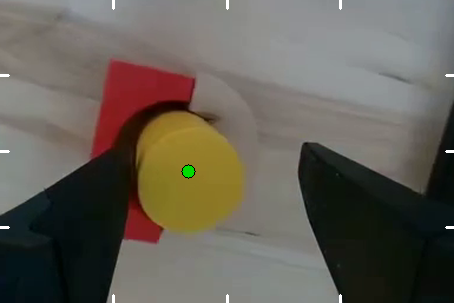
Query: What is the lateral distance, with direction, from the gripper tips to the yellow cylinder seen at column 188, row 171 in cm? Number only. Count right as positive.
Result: -0.8
